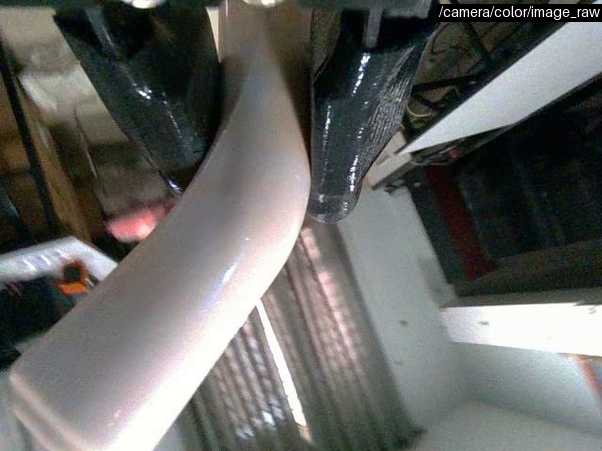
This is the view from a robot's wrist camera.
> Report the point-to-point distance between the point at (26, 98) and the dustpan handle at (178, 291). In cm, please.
131.8cm
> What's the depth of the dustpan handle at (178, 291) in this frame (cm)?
6.0cm
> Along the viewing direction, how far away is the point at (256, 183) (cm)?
6.4cm
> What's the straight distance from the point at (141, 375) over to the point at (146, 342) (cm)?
0.5cm
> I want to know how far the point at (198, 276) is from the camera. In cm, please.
6.1cm
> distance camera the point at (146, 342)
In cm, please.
5.9cm
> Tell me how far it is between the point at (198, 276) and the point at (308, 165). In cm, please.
2.8cm
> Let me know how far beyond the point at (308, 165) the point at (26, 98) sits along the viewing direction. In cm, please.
100.2cm
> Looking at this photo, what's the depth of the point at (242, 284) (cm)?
6.4cm
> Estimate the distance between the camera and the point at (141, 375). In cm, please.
5.9cm
